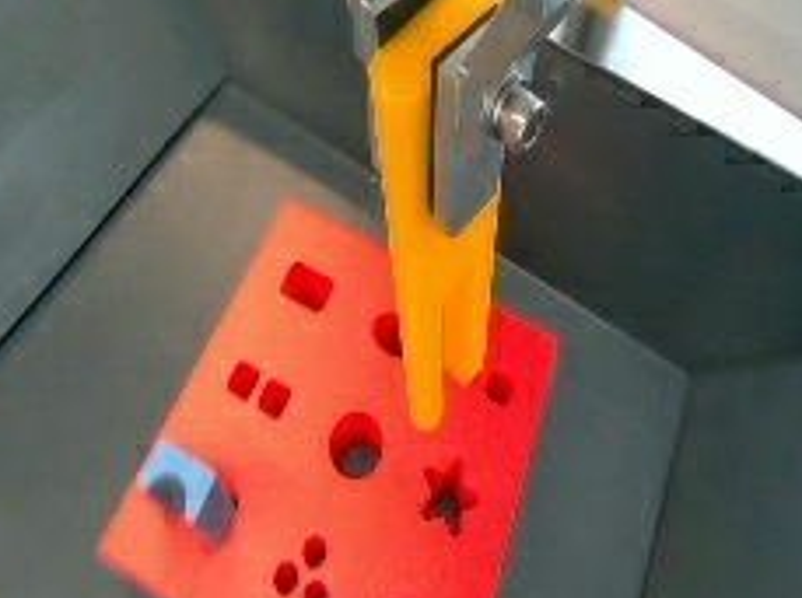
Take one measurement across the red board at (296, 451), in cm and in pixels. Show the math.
Actual size ≈ 22.8 cm
Edge pixels: (183, 392), (503, 559)
Size in the image = √((503 - 183)² + (559 - 392)²) = 361 px
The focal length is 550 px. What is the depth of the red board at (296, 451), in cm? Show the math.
Distance = focal length · actual size / size in the image = 550 · 22.8 / 361 = 34.7 cm
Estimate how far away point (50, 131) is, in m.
0.461
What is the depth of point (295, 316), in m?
0.403
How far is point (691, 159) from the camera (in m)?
0.377
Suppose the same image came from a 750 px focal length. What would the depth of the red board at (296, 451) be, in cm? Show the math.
Distance = focal length · actual size / size in the image = 750 · 22.8 / 361 = 47.4 cm
